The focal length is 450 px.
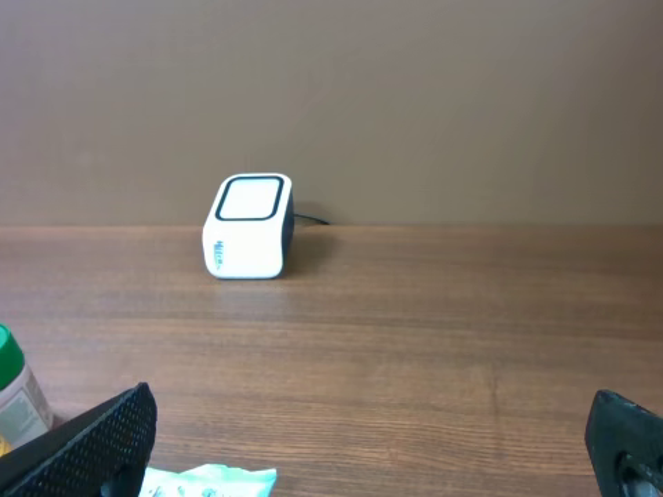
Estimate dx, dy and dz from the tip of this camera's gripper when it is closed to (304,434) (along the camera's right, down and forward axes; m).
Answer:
(-0.027, 0.097, 0.225)

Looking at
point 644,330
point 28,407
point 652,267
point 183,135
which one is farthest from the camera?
point 183,135

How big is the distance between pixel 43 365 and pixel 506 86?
56.6cm

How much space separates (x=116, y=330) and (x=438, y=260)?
1.154 feet

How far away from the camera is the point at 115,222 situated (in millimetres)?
705

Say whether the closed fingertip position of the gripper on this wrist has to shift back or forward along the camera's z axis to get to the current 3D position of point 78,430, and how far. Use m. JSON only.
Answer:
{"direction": "back", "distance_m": 0.018}

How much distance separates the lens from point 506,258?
1.707 ft

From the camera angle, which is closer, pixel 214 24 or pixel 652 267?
pixel 652 267

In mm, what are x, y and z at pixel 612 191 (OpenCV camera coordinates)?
(375, -77, 563)

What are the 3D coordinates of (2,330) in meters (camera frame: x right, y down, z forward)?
(-0.216, 0.054, 0.314)

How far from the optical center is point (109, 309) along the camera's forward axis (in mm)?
491

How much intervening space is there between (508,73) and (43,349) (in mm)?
575

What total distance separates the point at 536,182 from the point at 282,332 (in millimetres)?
389

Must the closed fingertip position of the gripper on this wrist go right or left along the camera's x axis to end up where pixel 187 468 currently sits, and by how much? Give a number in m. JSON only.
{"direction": "left", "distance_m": 0.103}

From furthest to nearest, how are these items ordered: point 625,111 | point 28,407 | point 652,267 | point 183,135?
point 183,135
point 625,111
point 652,267
point 28,407

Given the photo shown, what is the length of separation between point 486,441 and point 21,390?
309mm

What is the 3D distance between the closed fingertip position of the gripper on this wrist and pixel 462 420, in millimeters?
254

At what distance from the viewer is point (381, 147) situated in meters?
0.59

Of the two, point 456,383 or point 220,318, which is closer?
point 456,383

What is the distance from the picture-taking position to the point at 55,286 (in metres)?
0.55

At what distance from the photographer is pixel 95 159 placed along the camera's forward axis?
2.166 ft

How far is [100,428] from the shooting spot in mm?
80

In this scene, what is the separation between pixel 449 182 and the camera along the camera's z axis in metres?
0.59

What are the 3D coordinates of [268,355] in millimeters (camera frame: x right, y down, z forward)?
(-54, 94, 402)

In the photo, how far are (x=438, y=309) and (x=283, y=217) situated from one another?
0.669 ft

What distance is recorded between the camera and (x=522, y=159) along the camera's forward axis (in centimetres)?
56.5

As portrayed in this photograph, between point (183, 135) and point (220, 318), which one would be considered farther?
point (183, 135)
